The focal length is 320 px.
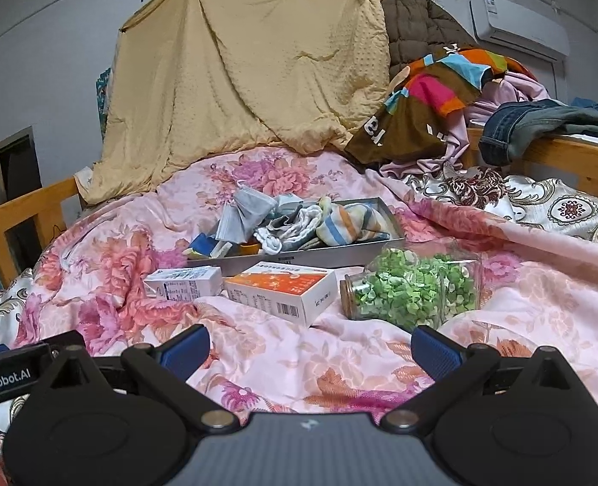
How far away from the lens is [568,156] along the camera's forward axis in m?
0.38

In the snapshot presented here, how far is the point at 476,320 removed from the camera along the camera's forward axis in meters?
0.26

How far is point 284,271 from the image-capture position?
40.8cm

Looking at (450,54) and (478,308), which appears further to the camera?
(450,54)

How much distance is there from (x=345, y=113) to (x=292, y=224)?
689 millimetres

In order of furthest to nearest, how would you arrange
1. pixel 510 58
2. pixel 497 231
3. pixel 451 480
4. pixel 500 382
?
1. pixel 510 58
2. pixel 497 231
3. pixel 500 382
4. pixel 451 480

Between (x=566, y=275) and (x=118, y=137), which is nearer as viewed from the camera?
(x=566, y=275)

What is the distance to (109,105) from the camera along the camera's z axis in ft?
3.60

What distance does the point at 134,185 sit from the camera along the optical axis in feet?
2.89

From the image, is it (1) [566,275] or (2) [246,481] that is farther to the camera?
(1) [566,275]

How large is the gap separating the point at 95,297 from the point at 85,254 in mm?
137

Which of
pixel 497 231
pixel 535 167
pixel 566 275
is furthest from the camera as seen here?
pixel 535 167

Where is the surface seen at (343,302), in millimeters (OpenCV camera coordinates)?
(51, 68, 358)

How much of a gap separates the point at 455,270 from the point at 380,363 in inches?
5.35

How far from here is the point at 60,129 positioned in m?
1.20

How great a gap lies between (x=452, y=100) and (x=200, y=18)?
1.10 meters

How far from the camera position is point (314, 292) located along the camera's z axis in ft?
1.17

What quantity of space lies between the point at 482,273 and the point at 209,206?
2.257 ft

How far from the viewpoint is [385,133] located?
0.88m

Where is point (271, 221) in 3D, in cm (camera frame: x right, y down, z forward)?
(-4.4, -3.3, 49.3)

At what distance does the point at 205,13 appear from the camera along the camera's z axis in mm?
1061

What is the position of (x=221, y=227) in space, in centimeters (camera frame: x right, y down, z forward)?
(-12.6, -2.6, 50.5)

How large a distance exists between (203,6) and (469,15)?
4.715 feet
